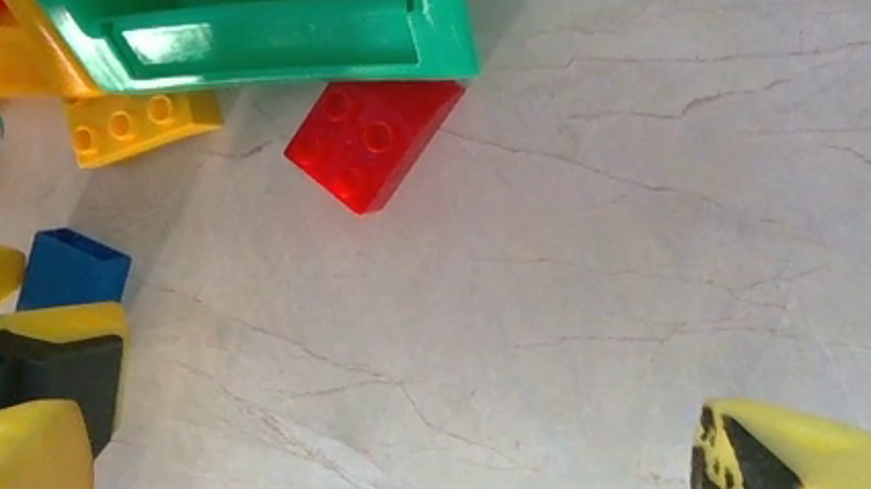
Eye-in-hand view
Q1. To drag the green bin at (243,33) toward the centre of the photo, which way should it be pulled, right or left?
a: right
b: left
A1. a

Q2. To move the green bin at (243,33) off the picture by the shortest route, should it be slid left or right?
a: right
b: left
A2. b

